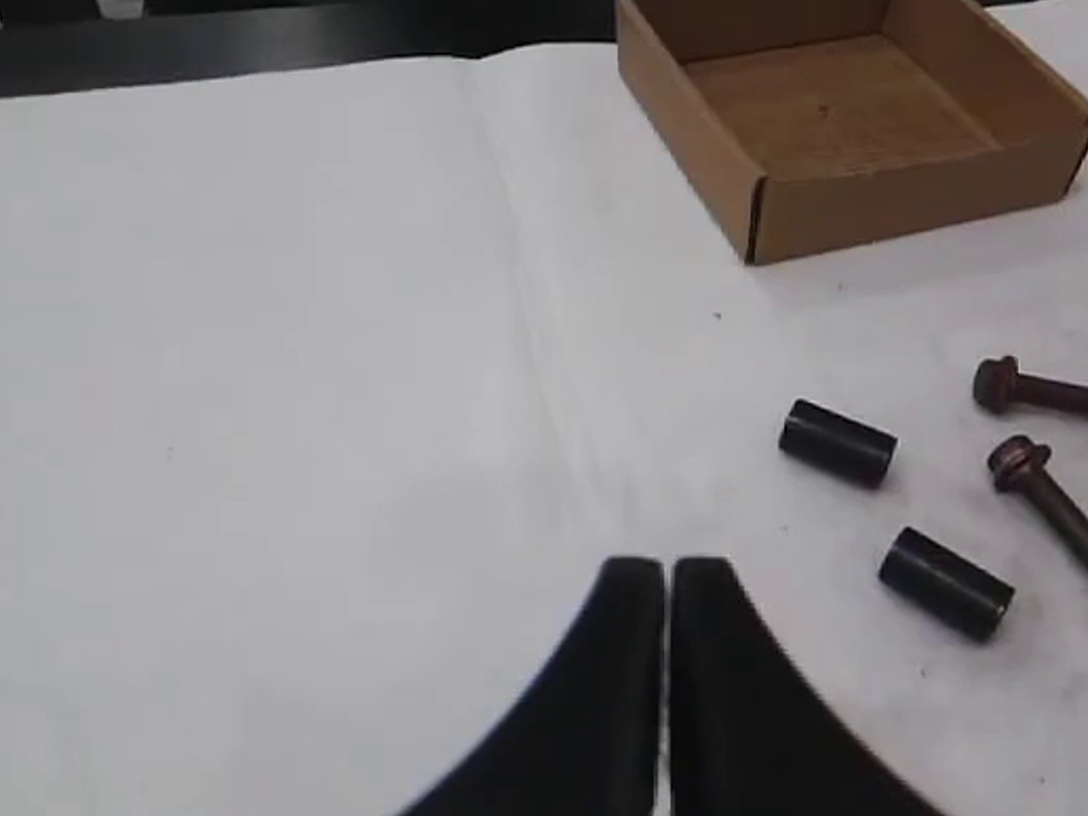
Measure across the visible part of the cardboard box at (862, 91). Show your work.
True span ~ 16.2 cm
Edge pixels: (661, 133), (1033, 57)
Span in pixels = sqrt((1033 - 661)**2 + (133 - 57)**2) = 380 px
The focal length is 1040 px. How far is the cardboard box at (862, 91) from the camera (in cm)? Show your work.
Distance from the camera = focal length * true span / span in pixels = 1040 * 16.2 / 380 = 44.3 cm
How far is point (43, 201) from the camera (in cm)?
40.7
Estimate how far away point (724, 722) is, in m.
0.082
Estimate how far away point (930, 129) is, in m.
0.475
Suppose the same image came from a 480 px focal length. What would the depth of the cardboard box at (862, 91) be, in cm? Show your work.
Distance from the camera = focal length * true span / span in pixels = 480 * 16.2 / 380 = 20.5 cm
